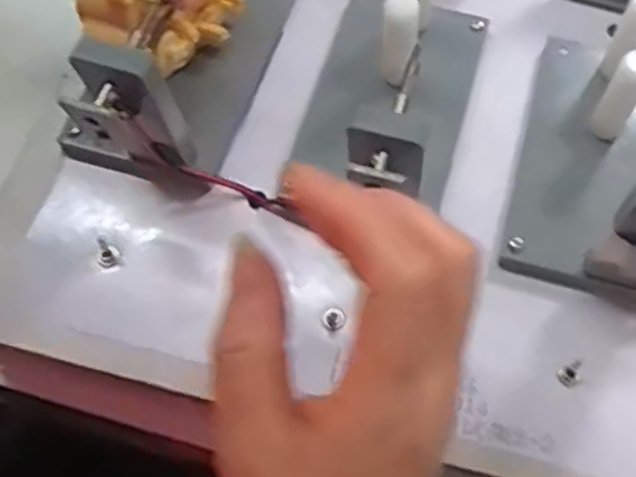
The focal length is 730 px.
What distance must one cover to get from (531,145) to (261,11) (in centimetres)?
14.3

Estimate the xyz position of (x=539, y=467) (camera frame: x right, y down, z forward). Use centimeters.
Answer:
(8.5, 8.6, 27.7)

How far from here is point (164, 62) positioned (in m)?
0.29

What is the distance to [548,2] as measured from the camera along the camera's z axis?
0.35 meters

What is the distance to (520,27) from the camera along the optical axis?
0.35 m

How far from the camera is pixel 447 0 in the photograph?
35.4cm

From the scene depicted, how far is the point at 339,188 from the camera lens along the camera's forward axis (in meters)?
0.20

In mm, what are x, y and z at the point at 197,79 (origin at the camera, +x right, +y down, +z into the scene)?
(-53, -73, 340)

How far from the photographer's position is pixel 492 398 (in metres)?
0.29

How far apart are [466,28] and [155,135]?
154mm

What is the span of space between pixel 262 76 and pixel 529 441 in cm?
20.0

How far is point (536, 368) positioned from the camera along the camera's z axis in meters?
0.29

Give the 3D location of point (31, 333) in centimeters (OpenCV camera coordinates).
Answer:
(-10.9, 3.6, 30.9)

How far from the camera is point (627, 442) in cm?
27.6

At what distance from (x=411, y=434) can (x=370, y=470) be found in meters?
0.02

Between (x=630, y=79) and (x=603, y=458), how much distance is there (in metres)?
0.15

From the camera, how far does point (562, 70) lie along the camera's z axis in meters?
0.33
